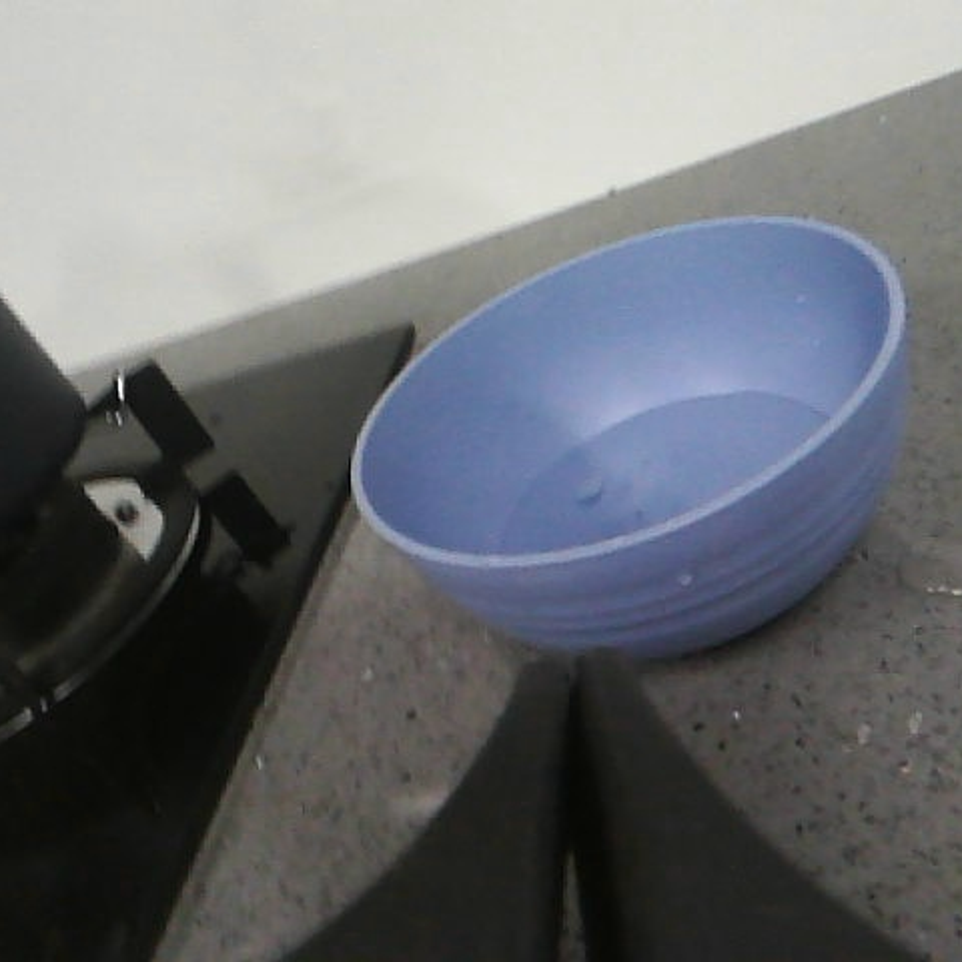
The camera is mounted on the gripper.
Q: If the gripper were to line up with the light blue bowl near 642,449, would it shift left or right?
A: right
Q: What is the depth gap between the gripper fingertips and the light blue bowl near 642,449, along the approach direction only in millimeters? Number only.
A: 208
